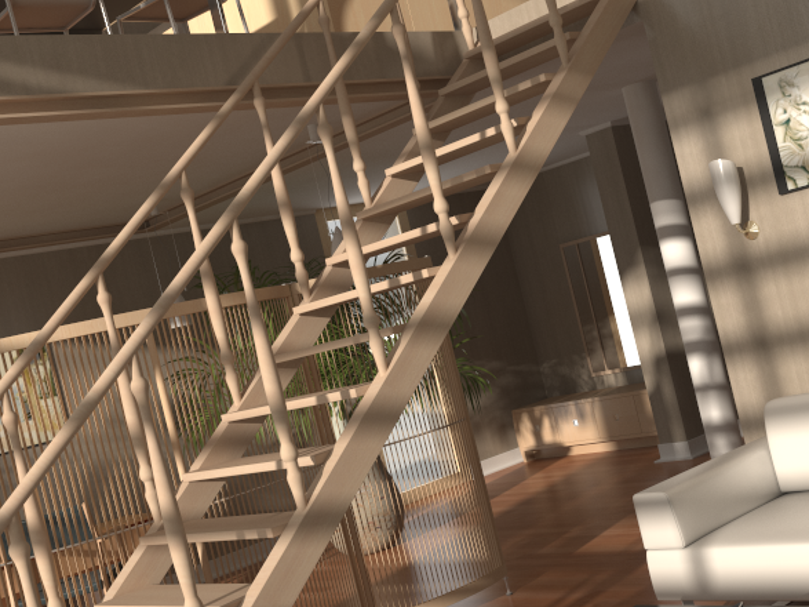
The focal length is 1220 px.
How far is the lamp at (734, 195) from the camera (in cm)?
507.8
